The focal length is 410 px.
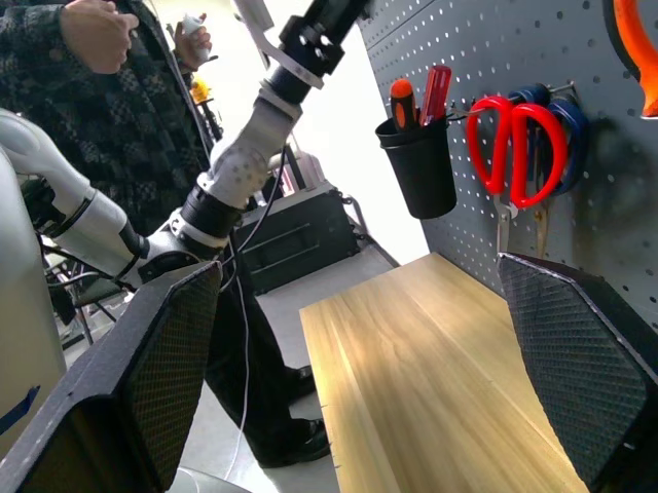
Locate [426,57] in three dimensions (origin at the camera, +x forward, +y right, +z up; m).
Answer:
(0.521, 0.131, 0.245)

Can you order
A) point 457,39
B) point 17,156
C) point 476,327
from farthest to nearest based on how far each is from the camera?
point 476,327 > point 457,39 > point 17,156

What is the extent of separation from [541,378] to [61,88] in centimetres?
98.2

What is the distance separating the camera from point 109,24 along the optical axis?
0.717 metres

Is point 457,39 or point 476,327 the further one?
point 476,327

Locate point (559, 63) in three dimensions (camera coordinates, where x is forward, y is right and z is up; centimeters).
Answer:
(31.9, 18.6, 14.6)

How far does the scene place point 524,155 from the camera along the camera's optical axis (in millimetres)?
328

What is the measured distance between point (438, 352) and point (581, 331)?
479 millimetres

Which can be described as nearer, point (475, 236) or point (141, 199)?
point (475, 236)

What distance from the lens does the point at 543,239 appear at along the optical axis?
425 millimetres

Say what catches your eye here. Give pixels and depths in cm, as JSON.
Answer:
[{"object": "person", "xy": [92, 93], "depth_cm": 82.7}]

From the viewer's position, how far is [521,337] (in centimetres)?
9.3

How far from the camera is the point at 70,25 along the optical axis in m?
0.711

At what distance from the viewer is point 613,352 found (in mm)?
63

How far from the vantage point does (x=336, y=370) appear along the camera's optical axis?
0.569m

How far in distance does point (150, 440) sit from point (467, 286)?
62.8 cm

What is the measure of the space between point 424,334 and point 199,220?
34.3 centimetres

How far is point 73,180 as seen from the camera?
36.1cm
